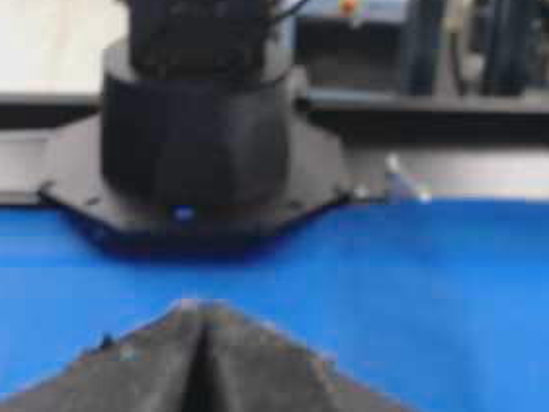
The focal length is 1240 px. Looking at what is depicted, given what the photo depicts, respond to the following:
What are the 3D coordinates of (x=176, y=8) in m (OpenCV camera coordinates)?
(-0.058, -0.116, 0.741)

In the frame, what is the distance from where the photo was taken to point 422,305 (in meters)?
0.754

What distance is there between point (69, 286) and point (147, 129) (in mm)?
110

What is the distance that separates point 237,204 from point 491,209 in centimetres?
17.0

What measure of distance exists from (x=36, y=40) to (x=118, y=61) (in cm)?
321.5

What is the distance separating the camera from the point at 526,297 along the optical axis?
77.0 cm

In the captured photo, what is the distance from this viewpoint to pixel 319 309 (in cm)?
74.5

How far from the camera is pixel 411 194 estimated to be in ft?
2.876

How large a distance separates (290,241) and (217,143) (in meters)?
0.084

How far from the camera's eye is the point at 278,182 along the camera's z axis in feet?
2.723

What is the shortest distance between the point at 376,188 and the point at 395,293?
151 millimetres

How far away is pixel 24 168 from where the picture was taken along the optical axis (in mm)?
891

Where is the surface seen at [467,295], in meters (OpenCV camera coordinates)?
(0.118, 0.055, 0.766)

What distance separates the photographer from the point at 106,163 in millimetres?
824

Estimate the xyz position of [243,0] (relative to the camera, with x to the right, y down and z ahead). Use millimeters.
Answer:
(-19, -120, 740)

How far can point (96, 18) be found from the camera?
4.104 meters

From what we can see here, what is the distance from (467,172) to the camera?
0.930 m
